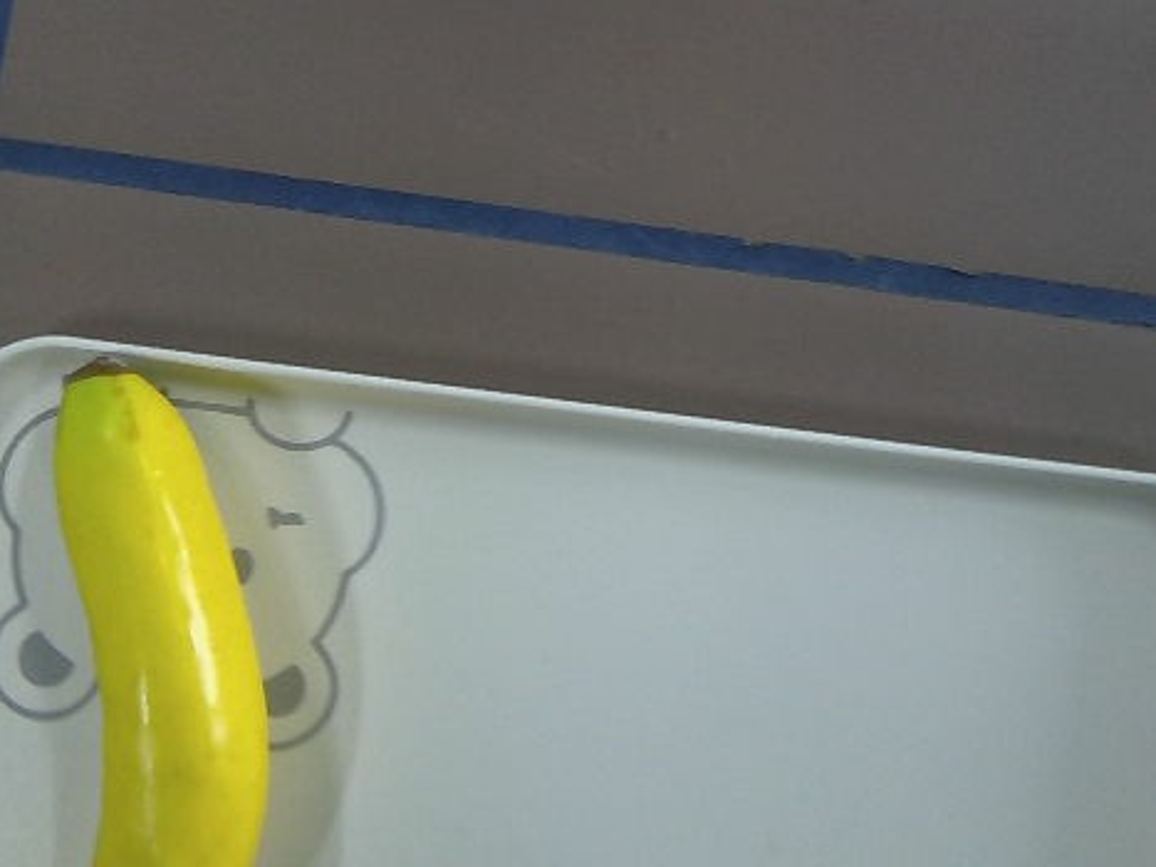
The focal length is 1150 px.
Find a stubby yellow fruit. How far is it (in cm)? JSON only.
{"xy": [137, 509], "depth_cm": 30.2}
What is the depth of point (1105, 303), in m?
0.34
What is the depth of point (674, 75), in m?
0.34
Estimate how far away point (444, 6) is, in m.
0.35
